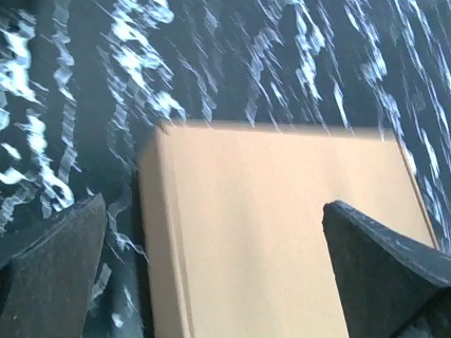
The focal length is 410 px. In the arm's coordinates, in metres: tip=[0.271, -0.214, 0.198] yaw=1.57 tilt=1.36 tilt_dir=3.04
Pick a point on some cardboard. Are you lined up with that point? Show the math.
Cardboard: at (252, 332)
Where the gripper would land if lowered straight down: (107, 288)
Gap right in the picture ≈ 0.087 m
Gap up in the picture ≈ -0.030 m
Picture right, in the arm's axes = (cos(yaw), sin(yaw)) = (cos(1.57), sin(1.57)) = (0.001, 1.000)
Picture up, in the arm's axes = (-sin(yaw), cos(yaw)) = (-1.000, 0.001)
Move = gap right · picture right + gap up · picture up = 0.087 · (0.001, 1.000) + (-0.030) · (-1.000, 0.001) = (0.030, 0.087) m
New position = tip + move = (0.271, -0.214) + (0.030, 0.087) = (0.301, -0.127) m
Distance to move = √(0.030² + 0.087²) = 0.092 m
Lined up (within 0.02 m)? 0.092 ≥ 0.02, so no
